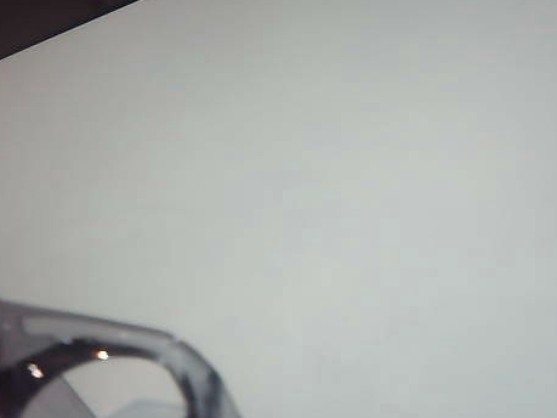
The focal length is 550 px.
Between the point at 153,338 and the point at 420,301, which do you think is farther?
the point at 153,338

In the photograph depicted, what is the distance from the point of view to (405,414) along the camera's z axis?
0.547ft

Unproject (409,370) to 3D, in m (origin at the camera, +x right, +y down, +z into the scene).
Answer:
(0.043, 0.053, 0.178)

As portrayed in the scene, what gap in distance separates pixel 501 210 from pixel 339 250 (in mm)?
69

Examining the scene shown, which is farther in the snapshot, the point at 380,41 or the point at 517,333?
the point at 380,41

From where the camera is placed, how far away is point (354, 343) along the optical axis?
193 mm

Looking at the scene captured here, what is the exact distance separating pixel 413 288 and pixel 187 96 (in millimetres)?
247

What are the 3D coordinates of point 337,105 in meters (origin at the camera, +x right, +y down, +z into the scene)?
(0.035, -0.061, 0.324)

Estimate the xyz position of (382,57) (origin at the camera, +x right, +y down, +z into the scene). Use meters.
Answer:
(0.066, -0.096, 0.352)

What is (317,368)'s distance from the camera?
19.0 cm

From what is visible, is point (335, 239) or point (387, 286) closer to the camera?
point (387, 286)

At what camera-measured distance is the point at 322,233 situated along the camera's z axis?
0.797 feet

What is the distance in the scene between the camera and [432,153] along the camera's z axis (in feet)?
0.860

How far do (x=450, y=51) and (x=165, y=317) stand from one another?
0.228 metres

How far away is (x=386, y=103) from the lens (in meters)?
0.309

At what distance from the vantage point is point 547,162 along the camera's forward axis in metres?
0.233

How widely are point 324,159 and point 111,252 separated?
0.116 metres

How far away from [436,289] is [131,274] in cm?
14.1

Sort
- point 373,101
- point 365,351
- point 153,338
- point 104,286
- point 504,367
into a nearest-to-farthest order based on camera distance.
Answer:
point 504,367 < point 365,351 < point 153,338 < point 104,286 < point 373,101

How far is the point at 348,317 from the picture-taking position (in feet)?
0.666

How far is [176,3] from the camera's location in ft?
1.858

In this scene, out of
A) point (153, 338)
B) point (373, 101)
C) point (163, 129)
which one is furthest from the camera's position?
point (163, 129)

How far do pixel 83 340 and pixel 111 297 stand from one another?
2.4cm
